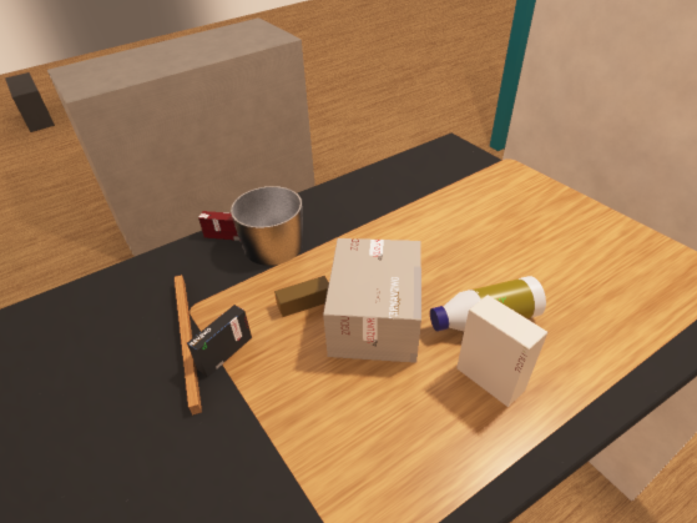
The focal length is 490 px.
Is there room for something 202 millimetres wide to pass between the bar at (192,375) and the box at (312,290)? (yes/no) No.
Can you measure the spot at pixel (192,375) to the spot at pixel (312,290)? 190 millimetres.
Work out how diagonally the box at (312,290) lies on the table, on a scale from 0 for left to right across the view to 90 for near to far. 23°.
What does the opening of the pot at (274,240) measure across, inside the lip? 101 millimetres.
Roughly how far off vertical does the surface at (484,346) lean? 0°.
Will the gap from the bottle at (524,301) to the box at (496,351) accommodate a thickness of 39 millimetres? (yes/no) No.
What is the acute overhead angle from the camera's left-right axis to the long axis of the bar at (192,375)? 72°.
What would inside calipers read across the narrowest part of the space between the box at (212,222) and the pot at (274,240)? 6 millimetres.
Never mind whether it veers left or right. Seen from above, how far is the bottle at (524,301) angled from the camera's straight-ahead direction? 76°.
